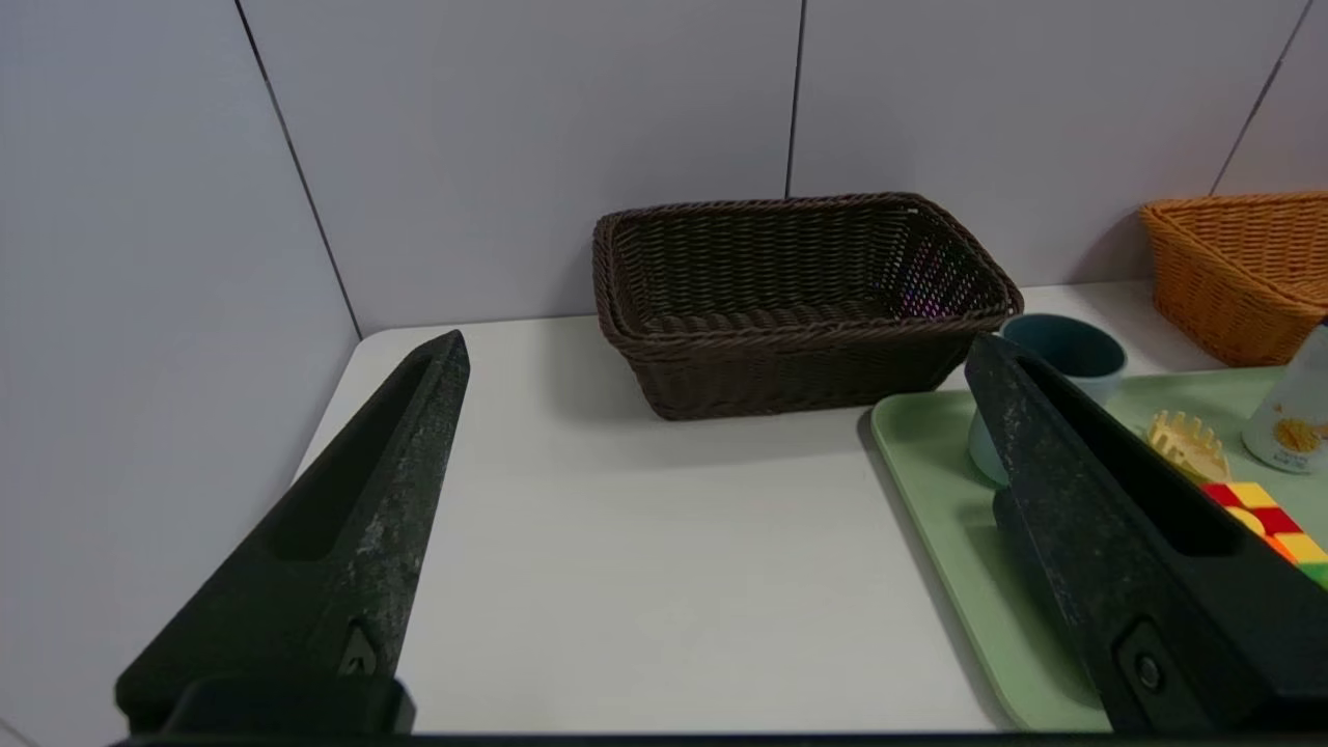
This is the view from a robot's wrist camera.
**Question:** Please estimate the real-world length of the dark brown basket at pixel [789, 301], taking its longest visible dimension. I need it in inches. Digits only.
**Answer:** 11.6

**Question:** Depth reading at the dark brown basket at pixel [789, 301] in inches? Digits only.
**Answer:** 24.5

